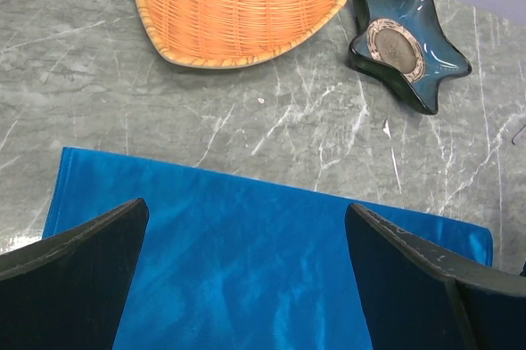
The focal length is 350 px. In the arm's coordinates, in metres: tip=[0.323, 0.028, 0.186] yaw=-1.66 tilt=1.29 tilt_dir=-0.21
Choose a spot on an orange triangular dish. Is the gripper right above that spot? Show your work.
Orange triangular dish: pixel (217, 10)
Spot straight below the gripper: (175, 259)
Offset right in the picture ≈ 0.018 m
Offset up in the picture ≈ 0.276 m
Picture right, in the arm's axes = (cos(yaw), sin(yaw)) = (cos(-1.66), sin(-1.66)) = (-0.089, -0.996)
Picture up, in the arm's axes = (-sin(yaw), cos(yaw)) = (0.996, -0.089)
Move = offset right * picture right + offset up * picture up = 0.018 * (-0.089, -0.996) + 0.276 * (0.996, -0.089) = (0.273, -0.042) m
Target = tip + move = (0.323, 0.028) + (0.273, -0.042) = (0.596, -0.014) m
Length of the move = sqrt(0.273^2 + (-0.042)^2) = 0.276 m
Lined up (within 0.02 m)? 0.276 >= 0.02, so no
